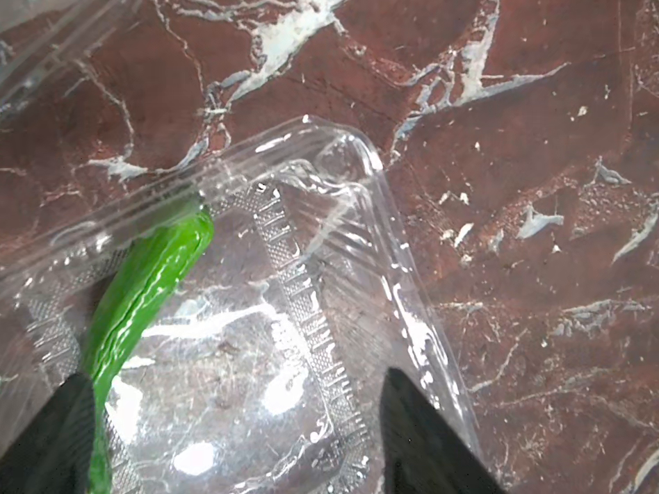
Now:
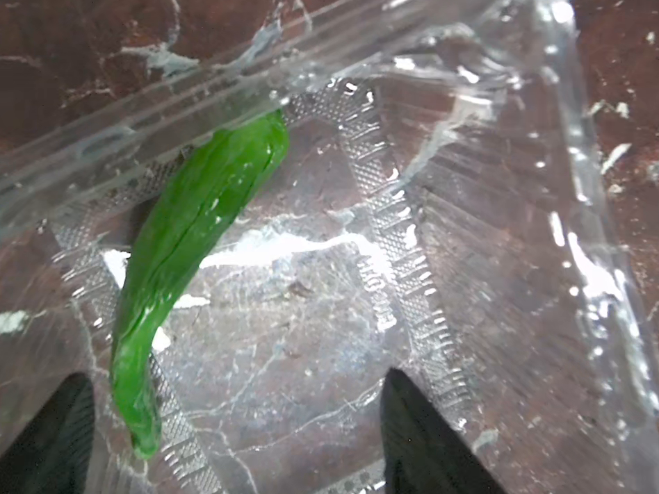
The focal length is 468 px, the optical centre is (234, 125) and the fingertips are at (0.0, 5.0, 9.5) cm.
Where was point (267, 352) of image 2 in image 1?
[202, 404]
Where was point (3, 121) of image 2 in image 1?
out of view
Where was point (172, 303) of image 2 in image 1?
[122, 364]
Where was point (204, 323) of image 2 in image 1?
[150, 380]
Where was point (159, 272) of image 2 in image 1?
[114, 335]
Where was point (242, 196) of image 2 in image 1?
[178, 273]
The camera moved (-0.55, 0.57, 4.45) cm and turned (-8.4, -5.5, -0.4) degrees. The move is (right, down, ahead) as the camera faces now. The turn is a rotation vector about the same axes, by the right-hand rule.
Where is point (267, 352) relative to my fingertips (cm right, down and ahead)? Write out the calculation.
Match in image 1: (202, 404)
Lens distortion: small, but non-square pixels can throw off triangulation
Depth by eye ≈ 14.6 cm
Right of the camera ≈ 1.0 cm
Down from the camera ≈ 6.6 cm
From the fingertips = (right, down, depth) - fingertips = (1.0, 6.6, 14.6) - (0.0, 5.0, 9.5) = (1.0, 1.6, 5.1) cm
Between the fingers? no
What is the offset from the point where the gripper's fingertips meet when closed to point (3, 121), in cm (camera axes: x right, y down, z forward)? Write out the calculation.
Match in image 1: out of view, so can't triangulate
Depth by eye ≈ 12.0 cm
Right of the camera = (x - centre x) · depth / focal length = (3 - 234) · 12.0 / 468 = -5.9 cm
Down from the camera = (y - centre y) · depth / focal length = (121 - 125) · 12.0 / 468 = -0.1 cm
From the fingertips = (right, down, depth) - fingertips = (-5.9, -0.1, 12.0) - (0.0, 5.0, 9.5) = (-5.9, -5.1, 2.5) cm
Between the fingers? no
